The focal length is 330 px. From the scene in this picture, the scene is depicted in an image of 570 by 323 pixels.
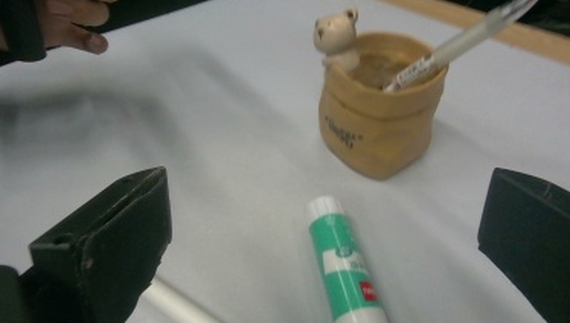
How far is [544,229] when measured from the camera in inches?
2.68

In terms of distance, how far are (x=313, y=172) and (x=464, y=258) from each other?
11.4 centimetres

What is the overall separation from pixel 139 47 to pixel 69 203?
260 mm

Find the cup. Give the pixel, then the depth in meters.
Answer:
(380,124), 0.202 meters

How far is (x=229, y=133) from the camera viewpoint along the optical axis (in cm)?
29.7

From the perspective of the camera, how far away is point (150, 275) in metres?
0.08

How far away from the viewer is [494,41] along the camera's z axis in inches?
13.97

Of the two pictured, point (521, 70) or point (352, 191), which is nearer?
point (352, 191)

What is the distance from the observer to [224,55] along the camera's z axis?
40.0cm

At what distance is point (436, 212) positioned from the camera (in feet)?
0.71

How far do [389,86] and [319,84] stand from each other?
123 millimetres

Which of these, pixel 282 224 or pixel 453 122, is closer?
pixel 282 224

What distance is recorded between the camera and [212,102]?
1.092 ft

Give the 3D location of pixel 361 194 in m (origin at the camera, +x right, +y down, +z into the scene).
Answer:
(0.054, 0.023, 0.233)

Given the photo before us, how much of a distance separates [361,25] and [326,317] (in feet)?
1.18

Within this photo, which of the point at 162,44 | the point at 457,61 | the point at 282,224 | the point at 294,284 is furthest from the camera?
the point at 162,44

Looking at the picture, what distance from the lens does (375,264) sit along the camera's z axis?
0.642 feet

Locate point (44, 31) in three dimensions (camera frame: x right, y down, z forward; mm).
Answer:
(-192, -104, 267)
